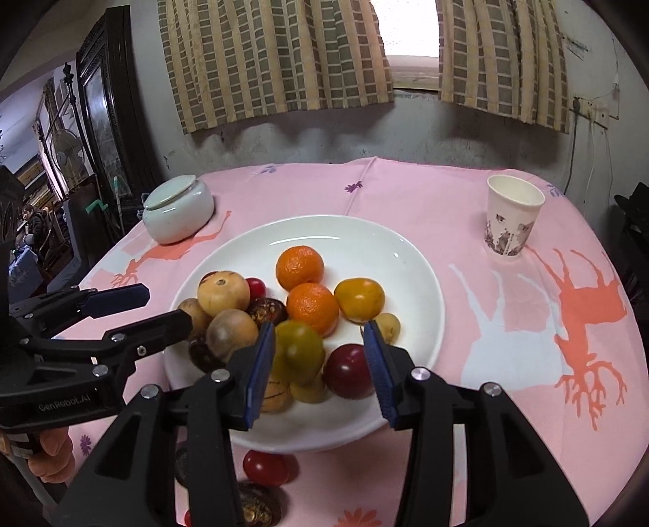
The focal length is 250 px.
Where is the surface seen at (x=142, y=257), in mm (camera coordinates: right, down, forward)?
(-323, -14, 365)

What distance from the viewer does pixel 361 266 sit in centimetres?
26.0

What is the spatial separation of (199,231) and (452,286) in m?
0.385

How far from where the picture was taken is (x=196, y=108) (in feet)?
2.811

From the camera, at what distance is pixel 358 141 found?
84.6cm

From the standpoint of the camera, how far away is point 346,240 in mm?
282

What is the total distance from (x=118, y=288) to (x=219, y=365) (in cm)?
9.8

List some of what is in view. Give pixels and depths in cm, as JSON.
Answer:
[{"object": "lidded pale ceramic jar", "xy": [179, 213], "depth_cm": 34.8}, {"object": "red fruit", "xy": [266, 466], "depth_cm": 11.8}, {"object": "paper cup", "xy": [513, 217], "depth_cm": 19.5}, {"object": "yellow-green citrus", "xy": [298, 351], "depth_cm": 14.1}, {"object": "brown round fruit", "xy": [231, 335], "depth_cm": 16.3}, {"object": "white plate", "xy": [325, 221], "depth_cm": 29.7}]

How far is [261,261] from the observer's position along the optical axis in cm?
29.1

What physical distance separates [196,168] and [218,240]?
1.062m

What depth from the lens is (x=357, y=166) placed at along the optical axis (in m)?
0.459

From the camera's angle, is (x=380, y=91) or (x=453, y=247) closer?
(x=453, y=247)

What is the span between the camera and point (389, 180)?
0.388 m

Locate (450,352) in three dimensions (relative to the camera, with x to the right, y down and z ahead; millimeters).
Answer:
(107, 72, 179)

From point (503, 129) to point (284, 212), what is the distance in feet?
2.726

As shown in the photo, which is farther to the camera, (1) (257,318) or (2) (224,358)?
(1) (257,318)

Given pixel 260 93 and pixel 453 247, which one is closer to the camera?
pixel 453 247

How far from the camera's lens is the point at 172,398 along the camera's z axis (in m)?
0.068
